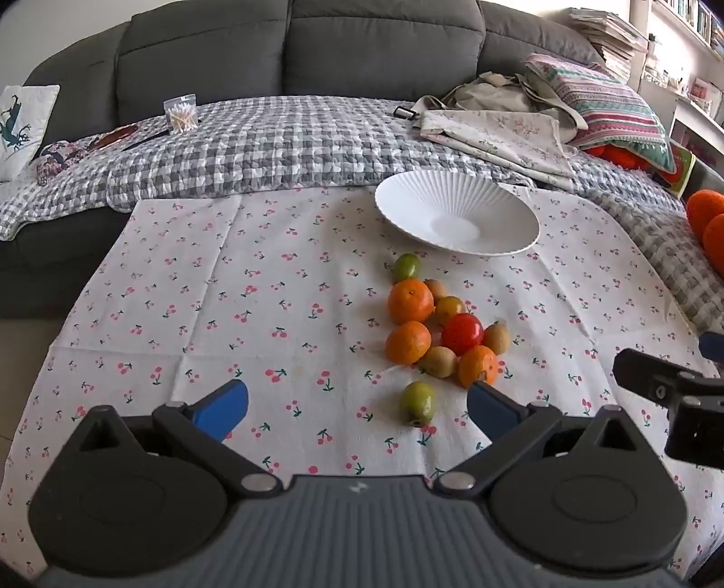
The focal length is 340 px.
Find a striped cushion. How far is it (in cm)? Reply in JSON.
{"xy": [574, 86], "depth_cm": 56.0}
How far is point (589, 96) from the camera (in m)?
0.545
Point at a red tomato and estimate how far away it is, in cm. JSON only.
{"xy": [464, 329], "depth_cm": 27.2}
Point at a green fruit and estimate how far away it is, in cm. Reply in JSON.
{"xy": [418, 396], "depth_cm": 23.5}
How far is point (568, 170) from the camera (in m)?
0.506
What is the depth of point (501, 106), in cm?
64.2
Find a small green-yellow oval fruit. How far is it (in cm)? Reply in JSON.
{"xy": [438, 362], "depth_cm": 26.0}
